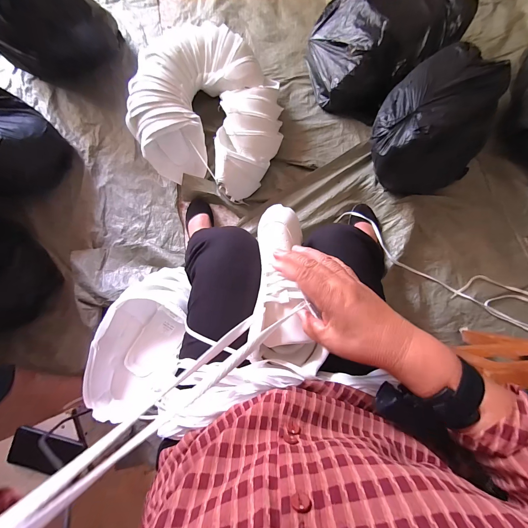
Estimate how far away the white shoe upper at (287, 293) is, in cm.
36.7
